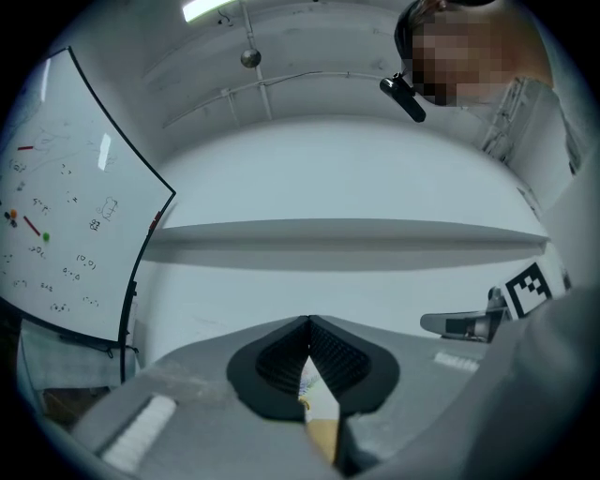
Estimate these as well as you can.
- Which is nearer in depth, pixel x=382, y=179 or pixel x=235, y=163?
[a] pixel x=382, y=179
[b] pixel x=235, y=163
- a
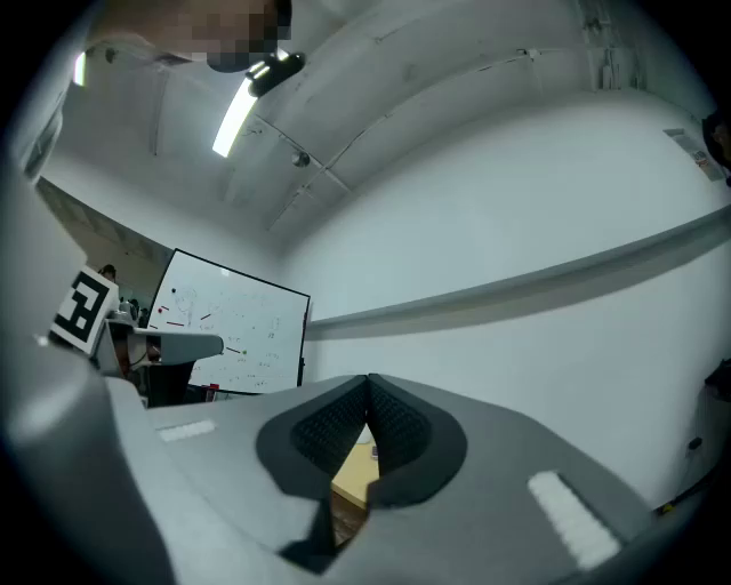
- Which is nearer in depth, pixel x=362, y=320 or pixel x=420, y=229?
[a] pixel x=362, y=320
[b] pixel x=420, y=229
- b
